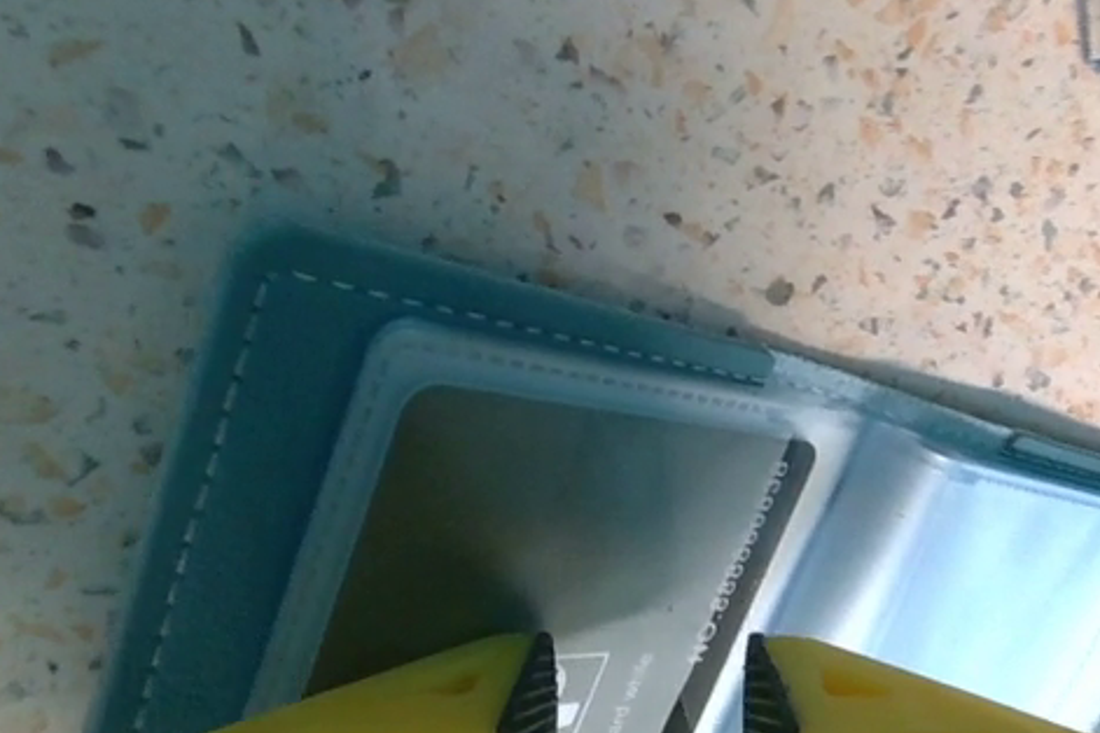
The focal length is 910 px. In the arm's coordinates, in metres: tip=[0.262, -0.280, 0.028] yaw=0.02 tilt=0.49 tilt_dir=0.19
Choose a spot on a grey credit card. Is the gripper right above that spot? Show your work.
Grey credit card: pixel (571, 512)
Going straight down, the gripper lands at: (617, 636)
Error right in the picture ~ -0.005 m
Error up in the picture ~ 0.018 m
Picture right, in the arm's axes = (cos(yaw), sin(yaw)) = (cos(0.02), sin(0.02)) = (1.000, 0.020)
Picture up, in the arm's axes = (-sin(yaw), cos(yaw)) = (-0.020, 1.000)
Move = error right * picture right + error up * picture up = -0.005 * (1.000, 0.020) + 0.018 * (-0.020, 1.000) = (-0.005, 0.018) m
New position = tip + move = (0.262, -0.280) + (-0.005, 0.018) = (0.257, -0.262) m
Length of the move = sqrt((-0.005)**2 + 0.018**2) = 0.019 m
Lined up (within 0.02 m)? 0.019 < 0.02, so yes
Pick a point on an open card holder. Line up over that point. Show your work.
Open card holder: pixel (276, 407)
Going straight down, the gripper lands at: (617, 636)
Error right in the picture ~ -0.029 m
Error up in the picture ~ 0.033 m
Picture right, in the arm's axes = (cos(yaw), sin(yaw)) = (cos(0.02), sin(0.02)) = (1.000, 0.020)
Picture up, in the arm's axes = (-sin(yaw), cos(yaw)) = (-0.020, 1.000)
Move = error right * picture right + error up * picture up = -0.029 * (1.000, 0.020) + 0.033 * (-0.020, 1.000) = (-0.030, 0.032) m
New position = tip + move = (0.262, -0.280) + (-0.030, 0.032) = (0.232, -0.248) m
Length of the move = sqrt((-0.030)**2 + 0.032**2) = 0.044 m
Already lined up (within 0.02 m)? 0.044 >= 0.02, so no
